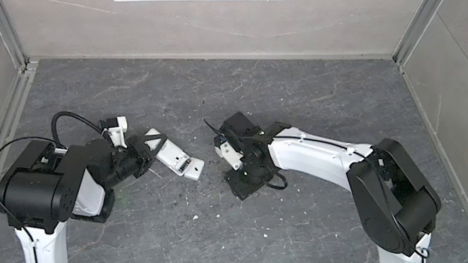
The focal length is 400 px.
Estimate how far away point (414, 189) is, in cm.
53.4
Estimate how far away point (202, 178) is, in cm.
97.4
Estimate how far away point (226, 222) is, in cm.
90.2
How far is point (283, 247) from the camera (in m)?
0.87
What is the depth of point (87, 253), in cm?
85.9
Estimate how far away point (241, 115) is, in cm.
80.6
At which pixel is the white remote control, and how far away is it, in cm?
(171, 154), 94.1 cm
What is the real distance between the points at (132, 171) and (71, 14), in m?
0.52
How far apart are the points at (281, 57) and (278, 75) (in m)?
0.08
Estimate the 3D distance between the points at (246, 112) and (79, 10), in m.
0.55
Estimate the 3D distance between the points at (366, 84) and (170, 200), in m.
0.67
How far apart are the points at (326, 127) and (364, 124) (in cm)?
11.1
